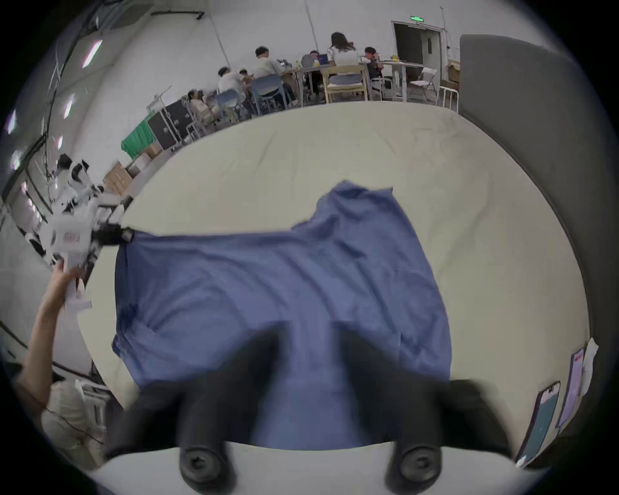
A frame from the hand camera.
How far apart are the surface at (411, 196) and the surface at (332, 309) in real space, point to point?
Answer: 264 mm
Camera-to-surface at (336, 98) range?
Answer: 2180 mm
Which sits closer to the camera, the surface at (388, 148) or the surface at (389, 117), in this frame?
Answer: the surface at (388, 148)
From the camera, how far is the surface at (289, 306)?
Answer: 245 mm
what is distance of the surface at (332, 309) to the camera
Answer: 226 mm
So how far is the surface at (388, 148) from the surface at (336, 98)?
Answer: 2668 mm
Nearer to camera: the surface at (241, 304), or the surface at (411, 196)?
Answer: the surface at (241, 304)
